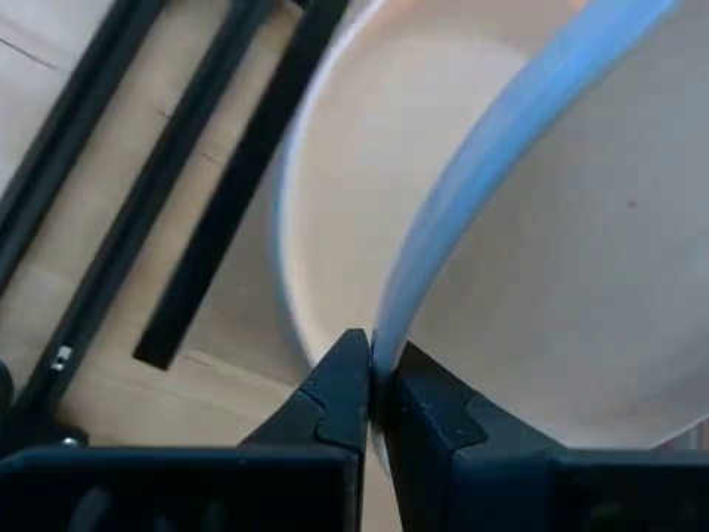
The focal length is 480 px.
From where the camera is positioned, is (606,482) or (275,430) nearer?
(606,482)

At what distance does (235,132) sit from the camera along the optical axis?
1.026ft

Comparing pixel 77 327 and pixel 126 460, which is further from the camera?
pixel 77 327

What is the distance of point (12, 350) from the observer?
10.57 inches

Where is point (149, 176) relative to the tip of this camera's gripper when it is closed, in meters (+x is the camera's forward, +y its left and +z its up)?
(0.181, 0.132, 0.076)

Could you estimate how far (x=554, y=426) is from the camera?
152mm

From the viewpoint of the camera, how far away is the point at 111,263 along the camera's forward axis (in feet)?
0.934

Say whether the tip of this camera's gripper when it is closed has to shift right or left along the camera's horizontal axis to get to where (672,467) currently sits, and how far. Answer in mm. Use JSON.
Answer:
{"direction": "right", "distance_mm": 19}

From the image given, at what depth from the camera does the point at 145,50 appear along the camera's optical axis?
289 millimetres

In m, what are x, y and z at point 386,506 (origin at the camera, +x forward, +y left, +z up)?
(0.368, -0.024, -0.186)

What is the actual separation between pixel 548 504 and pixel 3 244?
308mm

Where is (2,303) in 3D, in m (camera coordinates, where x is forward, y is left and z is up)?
(0.267, 0.205, -0.022)

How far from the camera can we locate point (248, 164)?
0.476 feet

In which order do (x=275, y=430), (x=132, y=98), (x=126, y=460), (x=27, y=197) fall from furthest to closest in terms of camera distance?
(x=132, y=98) > (x=27, y=197) > (x=275, y=430) > (x=126, y=460)

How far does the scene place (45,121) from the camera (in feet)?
0.873

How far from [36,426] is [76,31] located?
230 mm

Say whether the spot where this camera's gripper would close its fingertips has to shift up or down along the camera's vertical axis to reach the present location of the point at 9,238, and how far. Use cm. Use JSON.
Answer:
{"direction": "up", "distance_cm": 3.6}

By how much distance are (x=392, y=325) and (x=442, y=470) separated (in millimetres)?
28

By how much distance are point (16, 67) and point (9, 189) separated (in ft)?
0.233

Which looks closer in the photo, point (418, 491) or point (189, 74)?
point (418, 491)

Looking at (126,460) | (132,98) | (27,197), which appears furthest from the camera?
(132,98)

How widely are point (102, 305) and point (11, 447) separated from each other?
0.295ft

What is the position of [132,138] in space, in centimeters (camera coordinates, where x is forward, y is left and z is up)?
(28.9, 13.7, 7.9)

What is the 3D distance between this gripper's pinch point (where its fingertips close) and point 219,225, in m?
0.066

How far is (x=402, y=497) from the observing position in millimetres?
82

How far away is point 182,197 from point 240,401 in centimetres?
14.2

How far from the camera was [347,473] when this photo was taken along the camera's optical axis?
3.5cm
